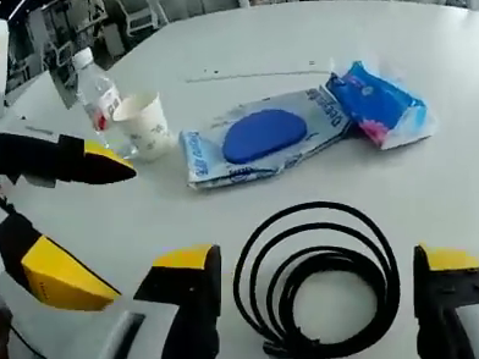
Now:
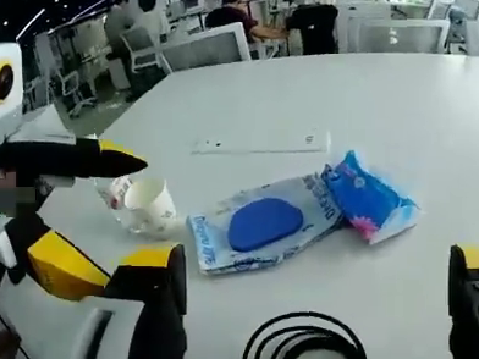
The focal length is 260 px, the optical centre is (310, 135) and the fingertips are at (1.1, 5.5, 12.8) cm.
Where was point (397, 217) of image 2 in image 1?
[410, 119]
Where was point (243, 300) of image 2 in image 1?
[238, 215]
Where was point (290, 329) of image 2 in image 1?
[292, 234]
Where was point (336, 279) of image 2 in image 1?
[344, 188]
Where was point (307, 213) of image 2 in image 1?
[311, 122]
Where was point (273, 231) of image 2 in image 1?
[273, 141]
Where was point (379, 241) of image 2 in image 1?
[391, 147]
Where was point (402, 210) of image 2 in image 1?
[415, 111]
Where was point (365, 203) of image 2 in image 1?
[375, 107]
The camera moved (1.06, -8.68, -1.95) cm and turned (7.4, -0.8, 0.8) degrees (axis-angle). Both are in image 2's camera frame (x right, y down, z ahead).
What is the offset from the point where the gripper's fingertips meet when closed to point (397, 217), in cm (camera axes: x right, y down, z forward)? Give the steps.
Same point in image 1: (410, 119)
Lens distortion: too large to triangulate
Estimated depth ≈ 31.1 cm
Right of the camera ≈ 11.2 cm
Down from the camera ≈ 10.6 cm
Offset = (right, down, depth) - fingertips = (11.2, 10.6, 31.1) - (1.1, 5.5, 12.8) = (10.1, 5.1, 18.3) cm
If I closed now, would that point be between the fingertips? no
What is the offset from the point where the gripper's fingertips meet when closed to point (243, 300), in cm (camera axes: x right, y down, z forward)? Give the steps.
Same point in image 1: (238, 215)
Lens distortion: too large to triangulate
Estimated depth ≈ 27.0 cm
Right of the camera ≈ -8.4 cm
Down from the camera ≈ 20.8 cm
Offset = (right, down, depth) - fingertips = (-8.4, 20.8, 27.0) - (1.1, 5.5, 12.8) = (-9.5, 15.3, 14.2) cm
If I closed now, would that point be between the fingertips? no
